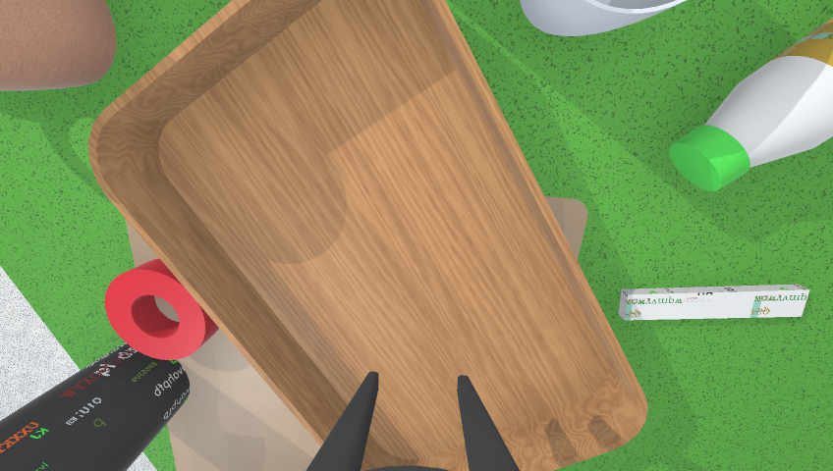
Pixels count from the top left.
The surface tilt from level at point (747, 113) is 55 degrees.
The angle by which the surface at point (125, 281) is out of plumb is 90 degrees.
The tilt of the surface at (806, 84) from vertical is 55 degrees.
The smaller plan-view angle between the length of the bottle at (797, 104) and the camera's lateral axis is 39 degrees.
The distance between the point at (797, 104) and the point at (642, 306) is 5 in.
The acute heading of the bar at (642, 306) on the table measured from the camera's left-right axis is 4 degrees.
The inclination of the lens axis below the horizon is 72 degrees.
